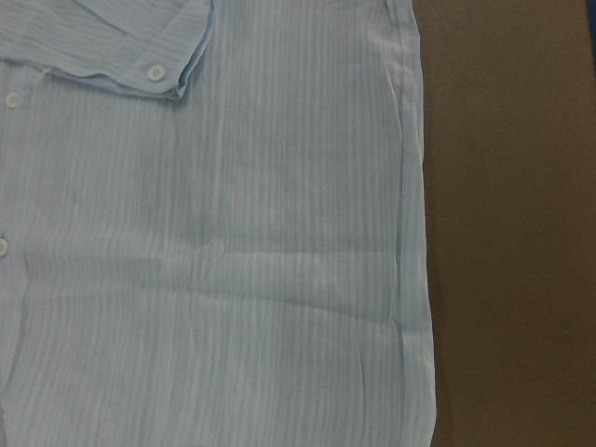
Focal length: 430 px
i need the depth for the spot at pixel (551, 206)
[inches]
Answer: 10.1in
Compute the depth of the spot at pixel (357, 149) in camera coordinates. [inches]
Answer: 10.9in
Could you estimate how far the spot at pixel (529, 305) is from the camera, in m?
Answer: 0.249m
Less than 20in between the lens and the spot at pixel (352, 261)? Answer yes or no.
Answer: yes
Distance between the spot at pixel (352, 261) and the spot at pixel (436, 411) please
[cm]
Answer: 9.7cm
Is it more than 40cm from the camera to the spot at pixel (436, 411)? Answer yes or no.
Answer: no
